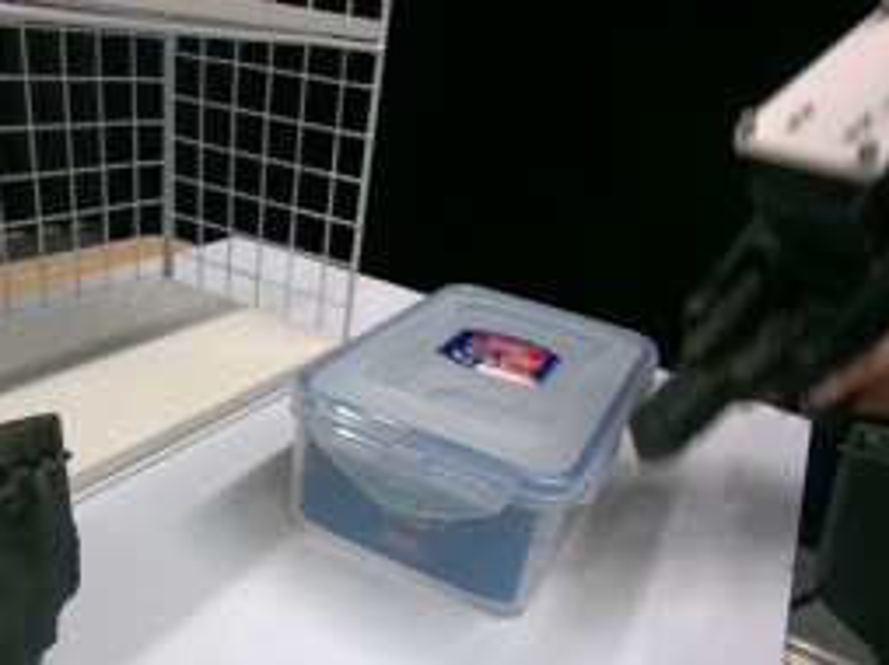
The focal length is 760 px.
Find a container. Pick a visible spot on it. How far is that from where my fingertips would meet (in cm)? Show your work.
Where the fingertips would meet: pixel (439, 470), depth ≈ 11.4 cm
Container: pixel (474, 435), depth ≈ 28.7 cm
Forward = object depth - fingertip depth = 28.7 - 11.4 = 17.3 cm
Right of the fingertips ≈ 2.8 cm
Down from the fingertips ≈ -0.2 cm
Total distance = √(forward² + right² + down²) = √(17.3² + 2.8² + (-0.2)²) = 17.5 cm
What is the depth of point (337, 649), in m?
0.27
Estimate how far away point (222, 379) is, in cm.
41.9
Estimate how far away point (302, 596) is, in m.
0.29
